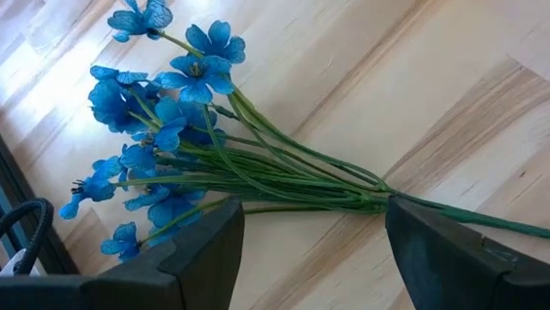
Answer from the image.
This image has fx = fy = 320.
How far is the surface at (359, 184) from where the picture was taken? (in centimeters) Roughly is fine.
Approximately 17cm.
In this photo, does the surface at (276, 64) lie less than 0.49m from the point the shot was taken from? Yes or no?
Yes
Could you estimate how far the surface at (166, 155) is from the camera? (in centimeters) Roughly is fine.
Maybe 19cm.
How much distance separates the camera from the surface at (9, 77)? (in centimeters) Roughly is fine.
Close to 29cm.
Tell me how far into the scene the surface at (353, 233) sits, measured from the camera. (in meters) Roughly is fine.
Close to 0.17m.
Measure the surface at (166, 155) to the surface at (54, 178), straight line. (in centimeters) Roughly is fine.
They're about 12cm apart.
